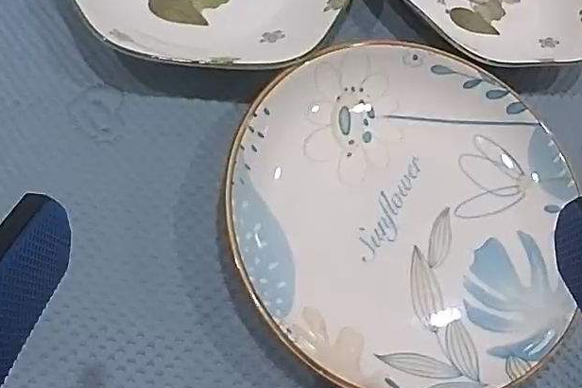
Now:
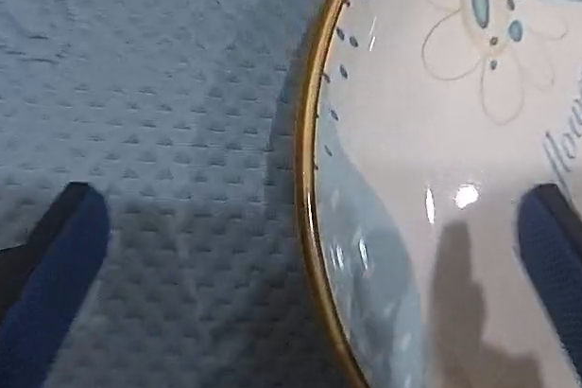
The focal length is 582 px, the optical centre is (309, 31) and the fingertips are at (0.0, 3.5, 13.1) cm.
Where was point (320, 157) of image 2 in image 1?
[235, 195]
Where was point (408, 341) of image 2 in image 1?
[285, 285]
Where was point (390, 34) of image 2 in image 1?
[283, 137]
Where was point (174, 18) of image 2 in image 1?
[176, 126]
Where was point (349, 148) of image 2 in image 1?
[255, 190]
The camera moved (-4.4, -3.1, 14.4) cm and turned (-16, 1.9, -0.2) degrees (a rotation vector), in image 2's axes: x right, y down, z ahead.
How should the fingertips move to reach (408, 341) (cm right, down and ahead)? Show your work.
Same point in image 1: (285, 285)
Lens distortion: large, but it mostly cancels out here
With the camera's turn undone = (285, 285) rotated by (16, -1.9, 0.2) degrees = (268, 109)
Disparity in y = 109 - 341 = -232 px
Pixels from centre = 109 - 31 = 78 px
Depth = (focal length * move down - pixels from centre * move ahead) / disparity = (582 * (-3.1) - 78 * 14.4) / (-232) = (-1804.2 - 1123.2) / (-232) = -2927.4 / (-232) = 12.6 cm
Right of the camera ~ 2.4 cm
Down from the camera ~ 7.5 cm
Offset = (right, down, depth) - fingertips = (2.4, 7.5, 12.6) - (0.0, 3.5, 13.1) = (2.4, 4.0, -0.5) cm
Between the fingers? no
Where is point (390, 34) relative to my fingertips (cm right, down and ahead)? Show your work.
Same point in image 1: (283, 137)
Lens distortion: small
With the camera's turn undone = (283, 137) rotated by (16, -1.9, 0.2) degrees = (264, -27)
Disparity in x = 264 - 390 = -126 px
Pixels from centre = 264 - 309 = -45 px
Depth = (focal length * move right - pixels from centre * move ahead) / disparity = (582 * (-4.4) - (-45) * 14.4) / (-126) = (-2560.8 - (-648)) / (-126) = -1912.8 / (-126) = 15.2 cm
Right of the camera = (x - centre x) * depth / focal length = (390 - 309) * 15.2 / 582 = 2.1 cm
Down from the camera = (y - centre y) * depth / focal length = (34 - 31) * 15.2 / 582 = 0.1 cm
Offset = (right, down, depth) - fingertips = (2.1, 0.1, 15.2) - (0.0, 3.5, 13.1) = (2.1, -3.4, 2.1) cm
Between the fingers? no
